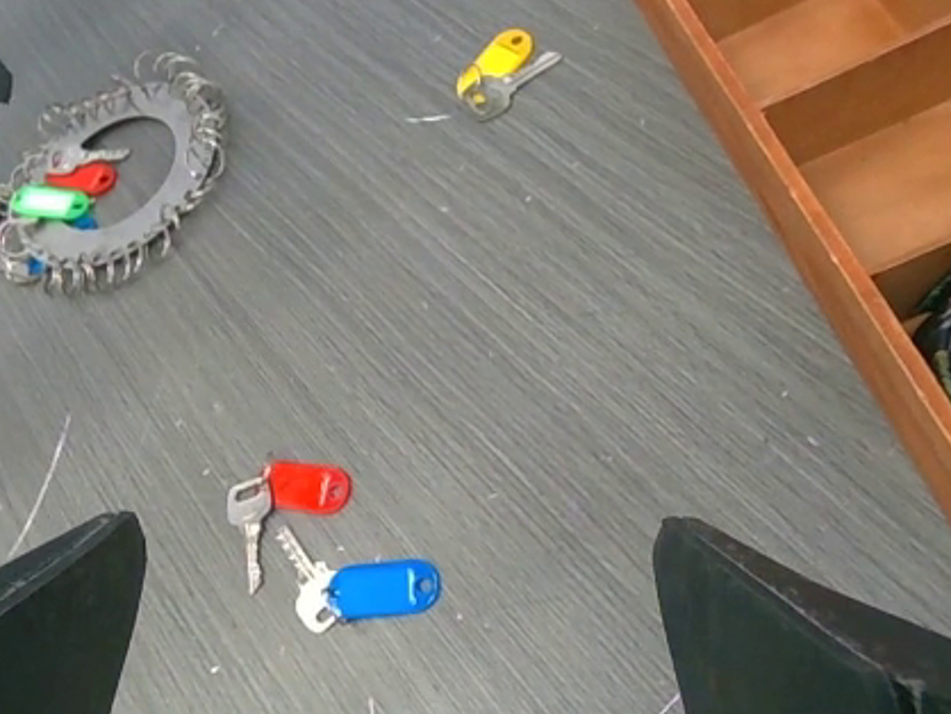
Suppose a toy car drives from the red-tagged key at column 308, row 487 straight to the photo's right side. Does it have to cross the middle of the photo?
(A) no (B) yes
B
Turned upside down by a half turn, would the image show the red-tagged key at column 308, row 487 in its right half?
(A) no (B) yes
B
